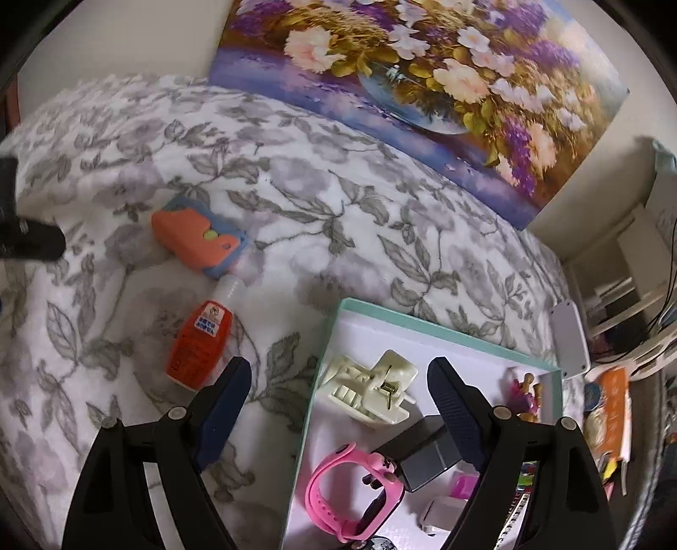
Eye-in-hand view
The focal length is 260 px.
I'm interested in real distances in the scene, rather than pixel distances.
[request] Distance, the spot at <350, 94> to the spot at <331, 276>? Tell me briefly.
[reply] Estimated: 274 millimetres.
[request] How much distance lies between the spot at <504, 187> and the spot at <301, 203>, point to point? Tell me briefly.
[reply] Just about 331 millimetres.
[request] please estimate depth for the spot at <504, 187>
Tell me briefly.
[reply] Maybe 328 millimetres.
[request] Distance from the spot at <413, 73> to the spot at <532, 320>? Tell me briefly.
[reply] Around 366 millimetres, point to point.
